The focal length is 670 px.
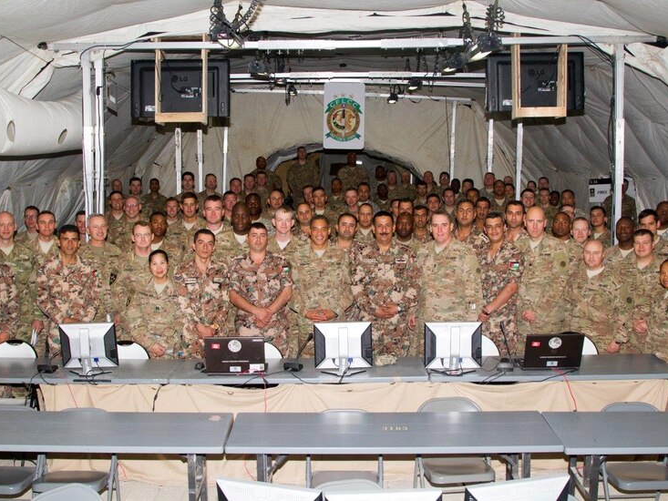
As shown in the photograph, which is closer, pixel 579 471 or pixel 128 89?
pixel 579 471

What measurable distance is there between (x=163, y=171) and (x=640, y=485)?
9.75m

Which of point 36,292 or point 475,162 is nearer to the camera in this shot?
point 36,292

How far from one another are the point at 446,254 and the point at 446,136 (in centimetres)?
678

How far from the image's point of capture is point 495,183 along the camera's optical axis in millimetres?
9824

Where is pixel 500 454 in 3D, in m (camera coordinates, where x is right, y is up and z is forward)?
(0.91, -1.11, 3.63)

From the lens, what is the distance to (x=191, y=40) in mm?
7222

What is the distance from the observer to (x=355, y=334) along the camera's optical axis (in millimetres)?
4420

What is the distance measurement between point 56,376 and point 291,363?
1572mm

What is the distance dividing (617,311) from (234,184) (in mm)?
5772

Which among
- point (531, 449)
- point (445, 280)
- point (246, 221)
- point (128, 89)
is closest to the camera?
point (531, 449)

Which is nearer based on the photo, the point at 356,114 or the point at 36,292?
the point at 36,292

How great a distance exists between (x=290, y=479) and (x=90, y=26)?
403 centimetres

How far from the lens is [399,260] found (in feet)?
18.2

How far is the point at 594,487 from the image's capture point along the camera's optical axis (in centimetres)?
350

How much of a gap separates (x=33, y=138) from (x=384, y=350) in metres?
3.52

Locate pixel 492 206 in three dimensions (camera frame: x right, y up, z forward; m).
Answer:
(2.33, 0.65, 9.82)

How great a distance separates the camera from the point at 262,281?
5330 mm

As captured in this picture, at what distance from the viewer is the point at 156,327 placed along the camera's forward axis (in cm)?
516

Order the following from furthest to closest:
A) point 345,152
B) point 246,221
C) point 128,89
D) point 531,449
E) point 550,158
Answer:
point 345,152
point 550,158
point 128,89
point 246,221
point 531,449

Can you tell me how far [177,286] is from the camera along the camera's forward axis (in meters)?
5.20

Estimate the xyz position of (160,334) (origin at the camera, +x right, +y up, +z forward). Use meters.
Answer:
(-1.35, -0.66, 5.17)

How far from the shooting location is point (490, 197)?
33.0 feet
